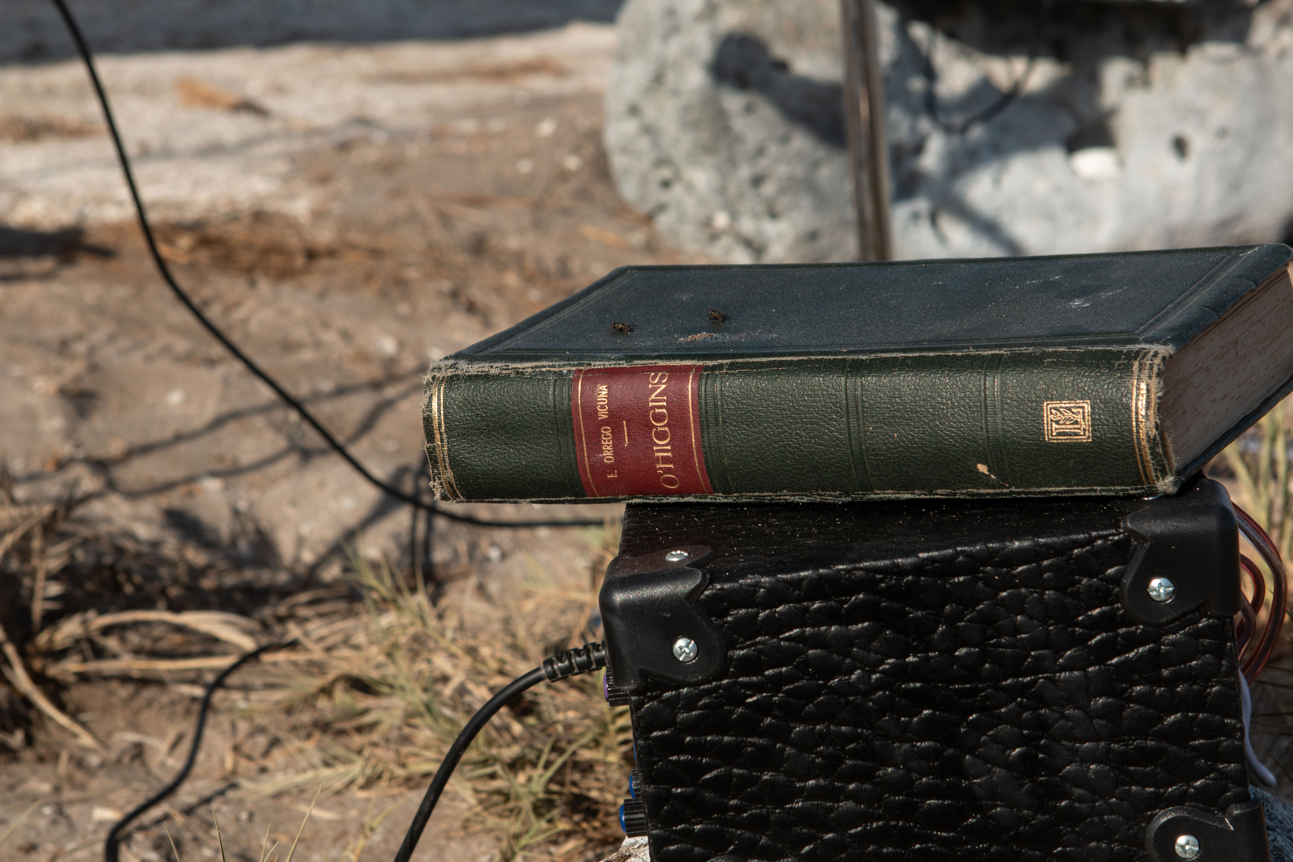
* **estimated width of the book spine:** 0.043 m.
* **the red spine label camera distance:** 0.484 m.
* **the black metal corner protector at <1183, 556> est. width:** 0.038 m.
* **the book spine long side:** 0.233 m.
